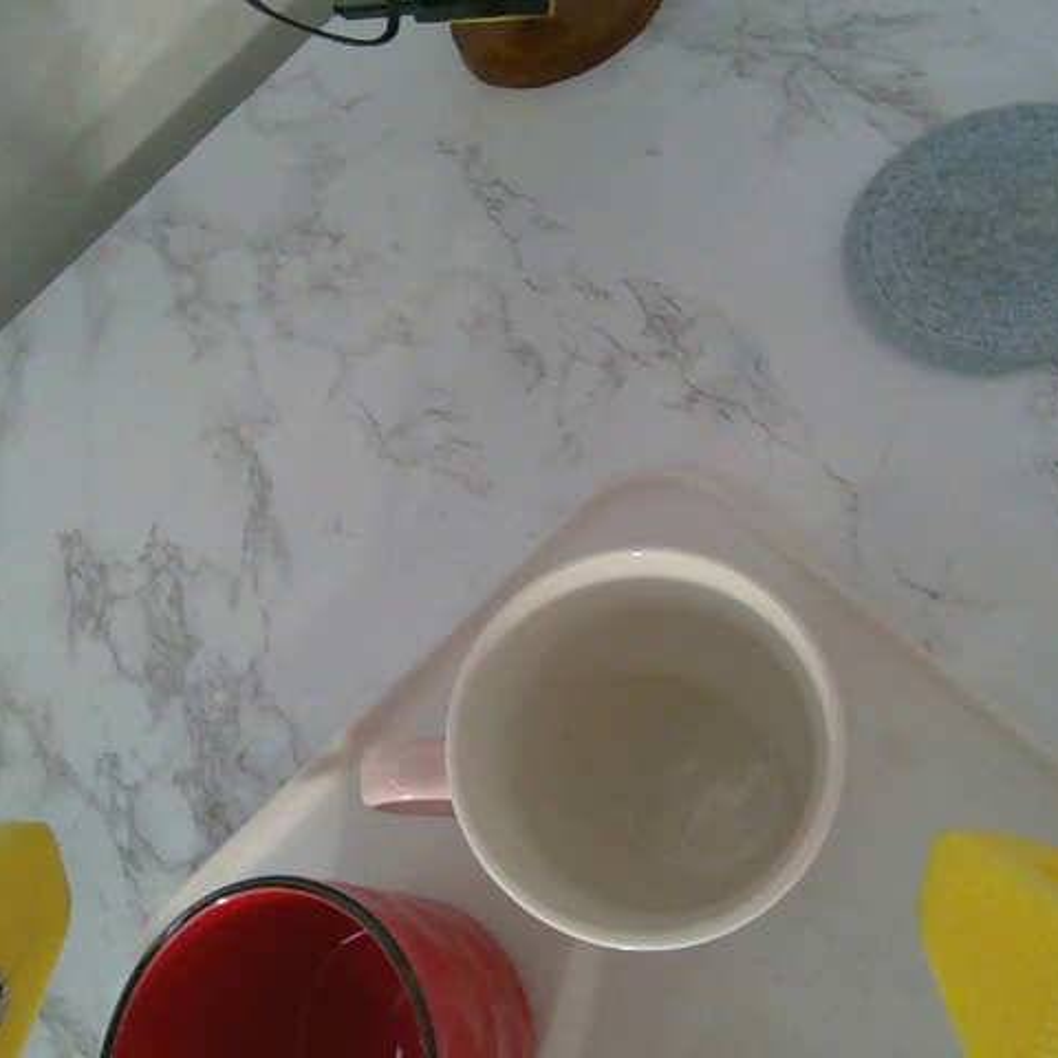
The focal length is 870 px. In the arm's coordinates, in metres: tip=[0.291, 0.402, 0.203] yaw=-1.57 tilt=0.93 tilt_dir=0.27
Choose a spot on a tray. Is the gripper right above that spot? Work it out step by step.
Tray: pixel (823, 975)
Where the gripper would land: (647, 911)
Gap right in the picture ≈ 0.029 m
Gap up in the picture ≈ -0.012 m
Picture right, in the arm's axes = (cos(yaw), sin(yaw)) = (cos(-1.57), sin(-1.57)) = (0.001, -1.000)
Picture up, in the arm's axes = (-sin(yaw), cos(yaw)) = (1.000, 0.001)
Move = gap right × picture right + gap up × picture up = 0.029 × (0.001, -1.000) + (-0.012) × (1.000, 0.001) = (-0.012, -0.029) m
Target = tip + move = (0.291, 0.402) + (-0.012, -0.029) = (0.279, 0.373) m
Length of the move = √((-0.012)² + (-0.029)²) = 0.031 m
Lined up (within 0.02 m)? 0.031 ≥ 0.02, so no
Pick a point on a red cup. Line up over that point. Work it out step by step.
Red cup: pixel (278, 968)
Where the gripper would land: (647, 911)
Gap right in the picture ≈ -0.122 m
Gap up in the picture ≈ -0.011 m
Picture right, in the arm's axes = (cos(yaw), sin(yaw)) = (cos(-1.57), sin(-1.57)) = (0.001, -1.000)
Picture up, in the arm's axes = (-sin(yaw), cos(yaw)) = (1.000, 0.001)
Move = gap right × picture right + gap up × picture up = -0.122 × (0.001, -1.000) + (-0.011) × (1.000, 0.001) = (-0.011, 0.122) m
Target = tip + move = (0.291, 0.402) + (-0.011, 0.122) = (0.280, 0.524) m
Length of the move = √((-0.011)² + 0.122²) = 0.122 m
Lined up before the move (within 0.02 m)? 0.122 ≥ 0.02, so no
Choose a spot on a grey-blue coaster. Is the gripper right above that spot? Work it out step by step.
Grey-blue coaster: pixel (1023, 232)
Where the gripper would land: (647, 911)
Gap right in the picture ≈ 0.129 m
Gap up in the picture ≈ 0.213 m
Picture right, in the arm's axes = (cos(yaw), sin(yaw)) = (cos(-1.57), sin(-1.57)) = (0.001, -1.000)
Picture up, in the arm's axes = (-sin(yaw), cos(yaw)) = (1.000, 0.001)
Move = gap right × picture right + gap up × picture up = 0.129 × (0.001, -1.000) + 0.213 × (1.000, 0.001) = (0.213, -0.129) m
Target = tip + move = (0.291, 0.402) + (0.213, -0.129) = (0.504, 0.273) m
Length of the move = √(0.213² + (-0.129)²) = 0.249 m
Lined up (within 0.02 m)? 0.249 ≥ 0.02, so no
